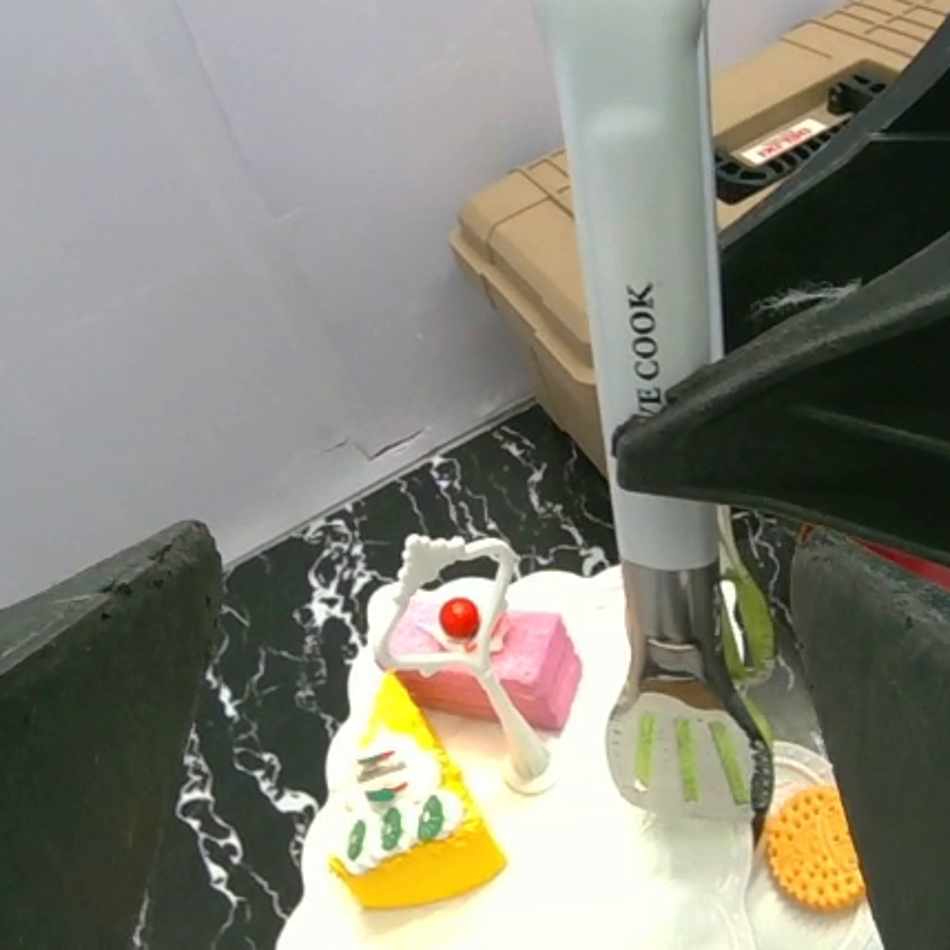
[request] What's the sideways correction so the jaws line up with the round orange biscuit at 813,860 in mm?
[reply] 121 right
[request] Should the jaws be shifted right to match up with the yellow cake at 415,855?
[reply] No.
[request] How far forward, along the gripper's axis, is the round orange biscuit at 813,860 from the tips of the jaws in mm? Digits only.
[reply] 29
